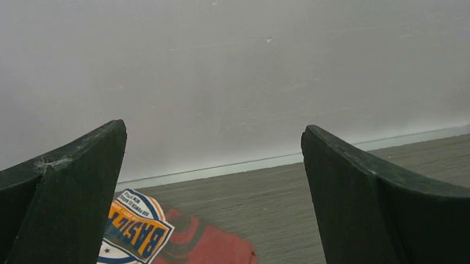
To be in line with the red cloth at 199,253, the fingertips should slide two centimetres left.
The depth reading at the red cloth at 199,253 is forty centimetres.
